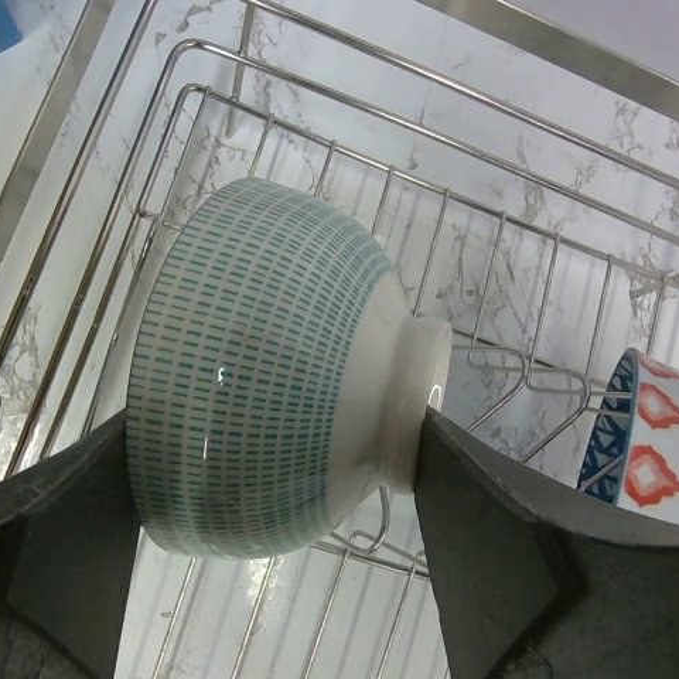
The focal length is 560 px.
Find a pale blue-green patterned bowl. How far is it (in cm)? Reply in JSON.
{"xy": [286, 371], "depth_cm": 11.5}
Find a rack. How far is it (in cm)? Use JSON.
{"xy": [519, 368], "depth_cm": 28.3}
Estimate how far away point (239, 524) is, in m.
0.119
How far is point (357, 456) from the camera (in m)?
0.126
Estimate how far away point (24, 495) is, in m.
0.088
